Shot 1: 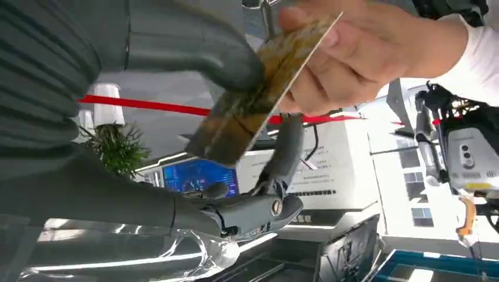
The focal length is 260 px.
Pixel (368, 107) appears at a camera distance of 6.30 m.
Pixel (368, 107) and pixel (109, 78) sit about 5.75 m from each other.
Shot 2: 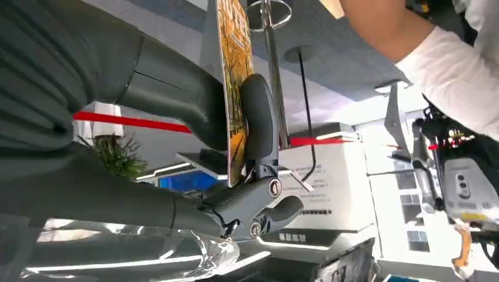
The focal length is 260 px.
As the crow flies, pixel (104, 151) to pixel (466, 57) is 2.93 m.
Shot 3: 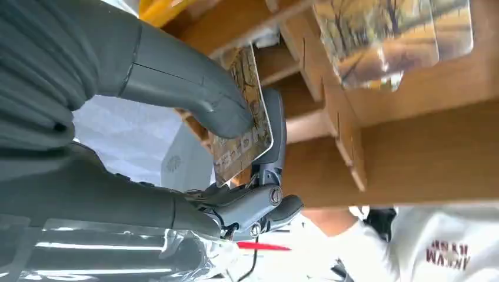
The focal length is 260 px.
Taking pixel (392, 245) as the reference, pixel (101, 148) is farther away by 2.27 m.
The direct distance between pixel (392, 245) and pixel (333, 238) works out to 0.17 m.
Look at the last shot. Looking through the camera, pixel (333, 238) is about 0.63 m away.
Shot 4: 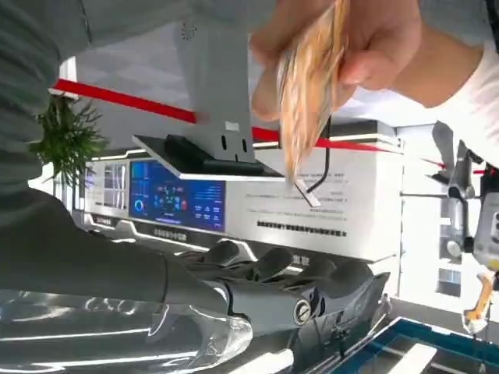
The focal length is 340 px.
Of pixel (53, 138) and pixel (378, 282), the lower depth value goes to pixel (53, 138).
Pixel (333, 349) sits 3.23 m from the camera.
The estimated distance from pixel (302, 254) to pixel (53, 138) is 5.21 m.
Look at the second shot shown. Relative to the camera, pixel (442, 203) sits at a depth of 1.71 m.
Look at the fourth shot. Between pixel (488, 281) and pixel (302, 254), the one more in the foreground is pixel (488, 281).
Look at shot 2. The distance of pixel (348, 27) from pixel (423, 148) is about 1.10 m.
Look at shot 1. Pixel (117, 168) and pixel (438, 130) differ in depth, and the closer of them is pixel (438, 130).
